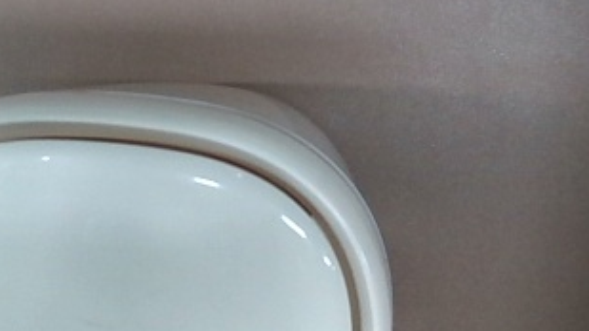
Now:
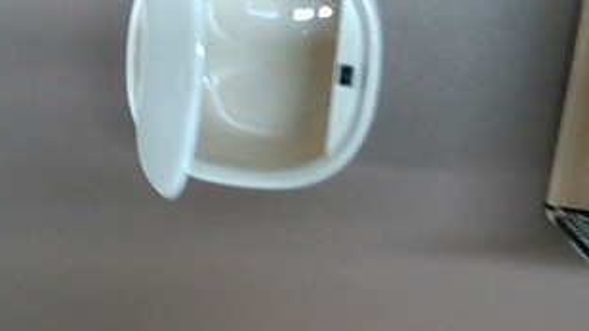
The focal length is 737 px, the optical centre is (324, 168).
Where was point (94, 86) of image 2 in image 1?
out of view
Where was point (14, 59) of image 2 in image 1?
out of view
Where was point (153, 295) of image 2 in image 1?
out of view
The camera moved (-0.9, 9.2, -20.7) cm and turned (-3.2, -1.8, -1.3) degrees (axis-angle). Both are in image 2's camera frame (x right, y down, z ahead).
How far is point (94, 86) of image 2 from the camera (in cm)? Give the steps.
Same point in image 1: out of view, so can't triangulate
Depth ≈ 52.4 cm
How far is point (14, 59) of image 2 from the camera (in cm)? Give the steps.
Same point in image 1: out of view, so can't triangulate
Depth ≈ 52.2 cm
